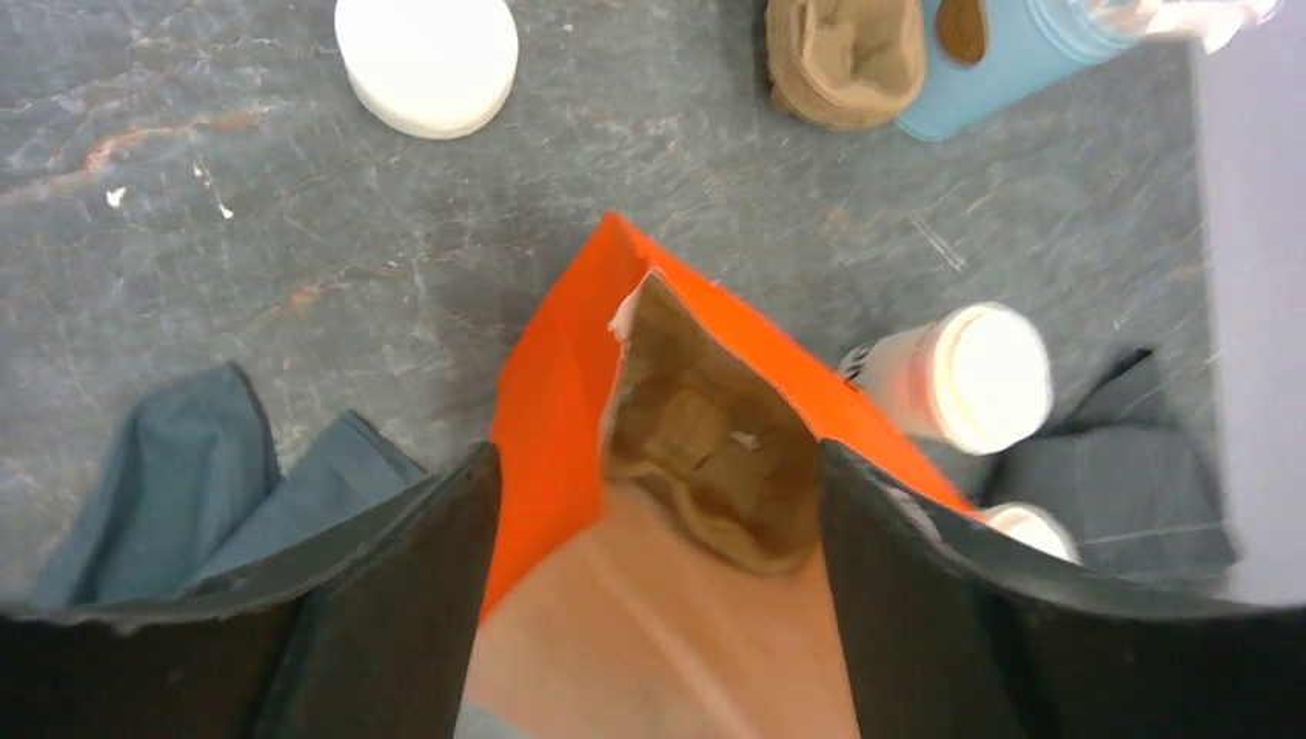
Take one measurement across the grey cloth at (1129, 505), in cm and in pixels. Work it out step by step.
Real size ≈ 16.5 cm
Edge pixels: (1063, 423), (1193, 583)
Size in pixels = √((1193 − 1063)² + (583 − 423)²) = 206 px
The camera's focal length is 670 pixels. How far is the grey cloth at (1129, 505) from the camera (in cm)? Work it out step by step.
Depth = focal length × real size ÷ size in pixels = 670 × 16.5 ÷ 206 = 53.7 cm
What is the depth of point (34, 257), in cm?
31.9
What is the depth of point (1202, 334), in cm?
67.5
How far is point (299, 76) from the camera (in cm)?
36.7
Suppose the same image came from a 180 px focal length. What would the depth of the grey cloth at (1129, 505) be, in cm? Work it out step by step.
Depth = focal length × real size ÷ size in pixels = 180 × 16.5 ÷ 206 = 14.4 cm
